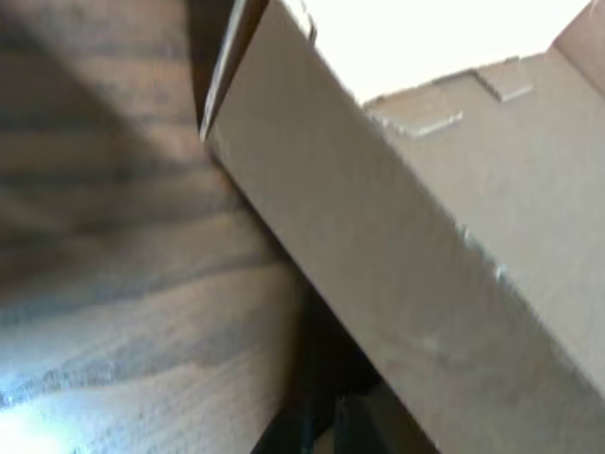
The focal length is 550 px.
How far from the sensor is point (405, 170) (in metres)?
0.085

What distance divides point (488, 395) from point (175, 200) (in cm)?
7.4

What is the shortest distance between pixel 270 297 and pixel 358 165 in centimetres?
6.6

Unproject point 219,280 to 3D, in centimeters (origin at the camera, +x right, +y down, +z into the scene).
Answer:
(-2.0, 1.3, 13.3)

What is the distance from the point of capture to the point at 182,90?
117 millimetres

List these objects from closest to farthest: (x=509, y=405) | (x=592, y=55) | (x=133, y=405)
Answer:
(x=509, y=405)
(x=133, y=405)
(x=592, y=55)

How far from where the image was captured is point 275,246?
14.6cm

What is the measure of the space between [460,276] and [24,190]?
0.246 feet

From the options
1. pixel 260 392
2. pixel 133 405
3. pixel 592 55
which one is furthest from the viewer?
pixel 592 55

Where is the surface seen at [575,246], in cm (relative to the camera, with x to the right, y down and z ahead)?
(8.3, 0.6, 16.4)

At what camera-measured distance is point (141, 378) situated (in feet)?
0.398

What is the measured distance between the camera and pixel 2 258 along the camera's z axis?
9.6 centimetres

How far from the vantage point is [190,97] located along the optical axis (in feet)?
0.388

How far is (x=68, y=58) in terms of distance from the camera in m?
0.098

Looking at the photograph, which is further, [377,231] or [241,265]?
[241,265]

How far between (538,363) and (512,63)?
0.510ft

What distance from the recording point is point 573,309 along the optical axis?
5.90 inches

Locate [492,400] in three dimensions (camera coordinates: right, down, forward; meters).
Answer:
(0.031, 0.029, 0.089)

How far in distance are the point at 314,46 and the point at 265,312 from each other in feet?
0.260

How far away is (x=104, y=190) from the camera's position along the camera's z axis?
0.107m

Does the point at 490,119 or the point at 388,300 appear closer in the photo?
the point at 388,300

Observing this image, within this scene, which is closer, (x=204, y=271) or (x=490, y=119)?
(x=204, y=271)

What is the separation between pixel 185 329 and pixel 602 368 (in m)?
0.108
